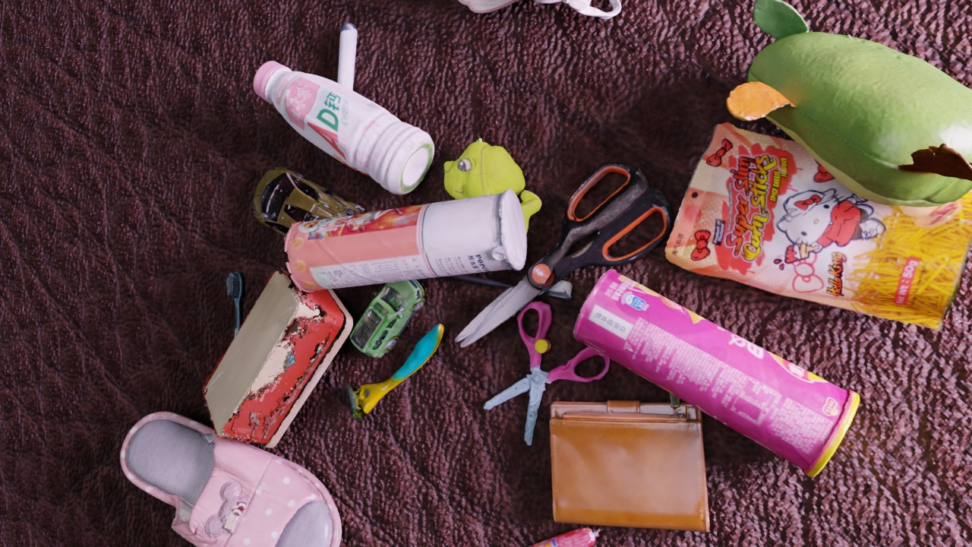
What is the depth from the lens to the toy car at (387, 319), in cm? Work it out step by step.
Edges: (413, 280), (362, 353)
Physical span across the line of sight ~ 8.8 cm
Span in pixels = sqrt((413 - 362)**2 + (353 - 280)**2) = 89 px
Focal length ~ 700 px
Distance from the camera = focal length * physical span / span in pixels = 700 * 8.8 / 89 = 69.2 cm
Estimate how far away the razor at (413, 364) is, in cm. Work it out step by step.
Edges: (350, 405), (443, 326)
Physical span across the line of sight ~ 12.0 cm
Span in pixels = sqrt((443 - 350)**2 + (405 - 326)**2) = 122 px
Distance from the camera = focal length * physical span / span in pixels = 700 * 12.0 / 122 = 68.9 cm
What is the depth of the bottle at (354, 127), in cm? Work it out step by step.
Edges: (257, 69), (427, 172)
Physical span across the line of sight ~ 20.0 cm
Span in pixels = sqrt((427 - 257)**2 + (172 - 69)**2) = 199 px
Distance from the camera = focal length * physical span / span in pixels = 700 * 20.0 / 199 = 70.4 cm
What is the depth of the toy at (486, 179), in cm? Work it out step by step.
Edges: (445, 162), (541, 205)
Physical span across the line of sight ~ 10.0 cm
Span in pixels = sqrt((541 - 445)**2 + (205 - 162)**2) = 105 px
Distance from the camera = focal length * physical span / span in pixels = 700 * 10.0 / 105 = 66.7 cm
